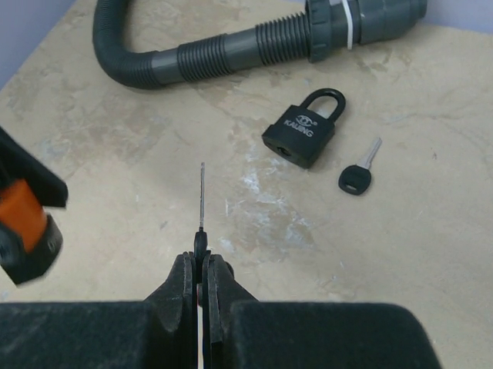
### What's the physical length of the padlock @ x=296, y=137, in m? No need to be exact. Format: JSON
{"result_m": 0.09}

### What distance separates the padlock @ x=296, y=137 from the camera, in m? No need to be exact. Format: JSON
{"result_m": 0.32}

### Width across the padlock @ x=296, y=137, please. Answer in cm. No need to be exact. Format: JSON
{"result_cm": 5}

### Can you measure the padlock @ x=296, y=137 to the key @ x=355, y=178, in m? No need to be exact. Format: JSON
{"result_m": 0.07}

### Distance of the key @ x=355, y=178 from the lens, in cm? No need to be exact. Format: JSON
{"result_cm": 31}

